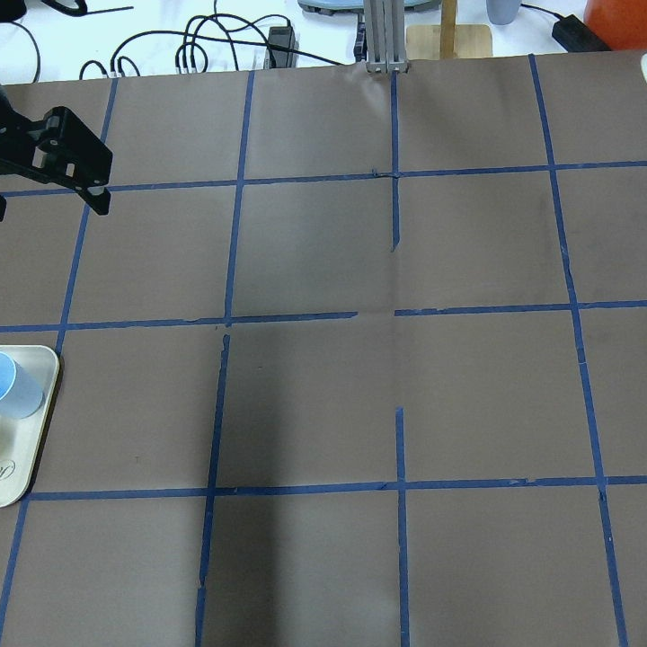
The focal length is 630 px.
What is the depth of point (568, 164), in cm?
97.3
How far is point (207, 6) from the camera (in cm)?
128.5
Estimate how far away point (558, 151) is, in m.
0.985
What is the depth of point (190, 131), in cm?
104.1
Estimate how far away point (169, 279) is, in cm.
93.2
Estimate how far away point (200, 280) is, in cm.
92.2
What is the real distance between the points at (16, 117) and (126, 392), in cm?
50.5
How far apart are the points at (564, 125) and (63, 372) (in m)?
0.838
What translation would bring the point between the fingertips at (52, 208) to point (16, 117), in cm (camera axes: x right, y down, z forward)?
2.8, -4.4, -9.8
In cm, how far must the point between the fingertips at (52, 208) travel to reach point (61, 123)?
12.0
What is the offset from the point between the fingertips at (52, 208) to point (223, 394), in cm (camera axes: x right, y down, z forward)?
6.0, 19.3, 32.4
